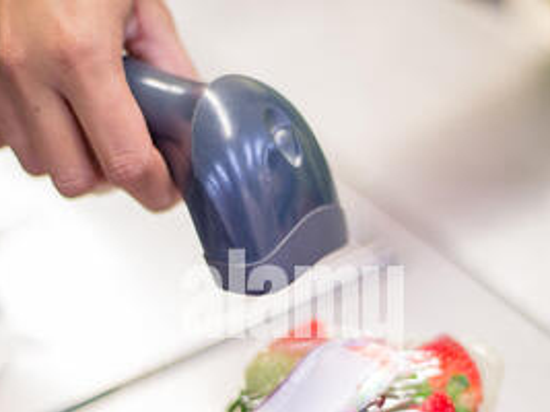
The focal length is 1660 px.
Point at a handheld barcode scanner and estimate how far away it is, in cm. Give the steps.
Pixel: (244, 176)
Opposite edges: (130, 58), (307, 266)
Span in the image = √((307 − 130)² + (266 − 58)²) = 273 px
Physical span ≈ 11.1 cm
Distance from the camera = focal length × physical span / span in the image = 1660 × 11.1 / 273 = 67.5 cm
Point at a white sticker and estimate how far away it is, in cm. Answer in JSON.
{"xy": [314, 402], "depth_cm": 72.7}
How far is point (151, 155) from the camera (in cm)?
69.8
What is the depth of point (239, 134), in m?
0.659
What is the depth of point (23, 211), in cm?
98.7
